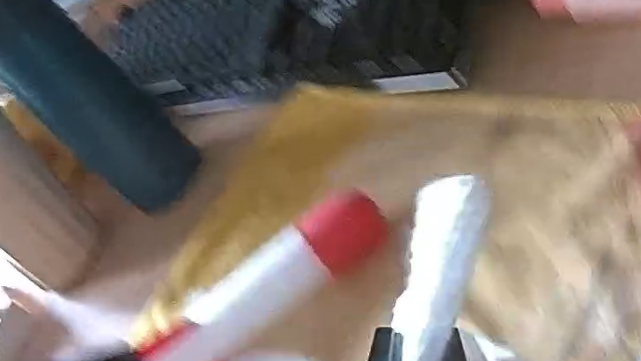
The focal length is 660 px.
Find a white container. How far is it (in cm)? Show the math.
Pixel: (269, 292)
Opposite edges: (243, 262), (285, 315)
Apparent span = √((285 − 243)² + (315 − 262)²) = 68 px
True span ≈ 3.2 cm
Depth = focal length × true span ÷ apparent span = 660 × 3.2 ÷ 68 = 31.1 cm
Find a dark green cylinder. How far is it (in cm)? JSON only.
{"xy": [76, 90], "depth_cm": 37.9}
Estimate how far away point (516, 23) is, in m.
0.37
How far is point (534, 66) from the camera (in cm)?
33.9
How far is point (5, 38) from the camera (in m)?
0.34
